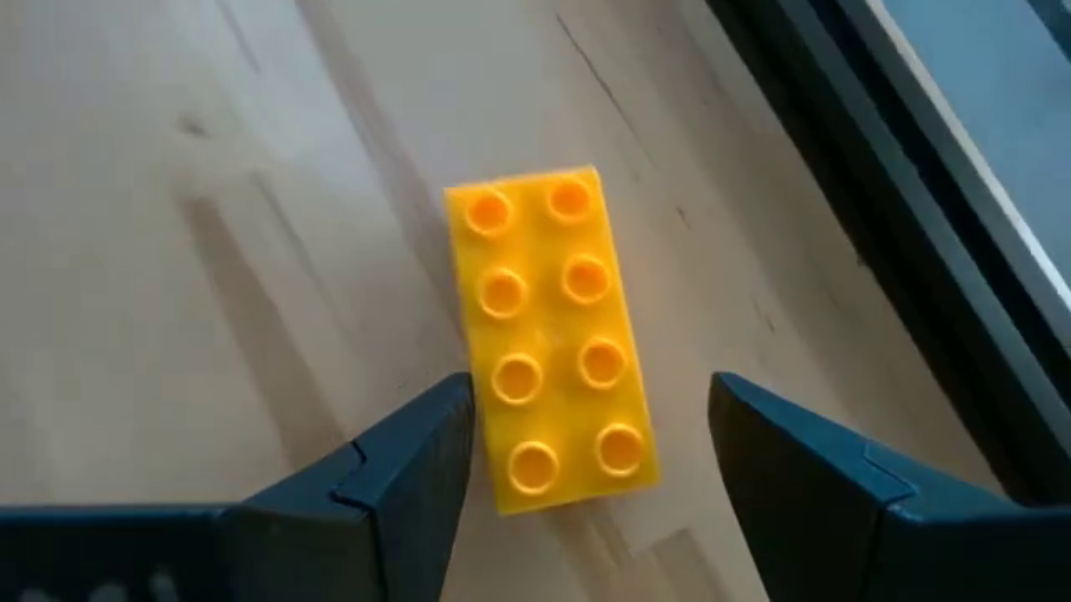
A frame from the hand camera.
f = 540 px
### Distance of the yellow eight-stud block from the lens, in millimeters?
101

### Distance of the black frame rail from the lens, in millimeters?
126

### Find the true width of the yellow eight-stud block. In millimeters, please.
30

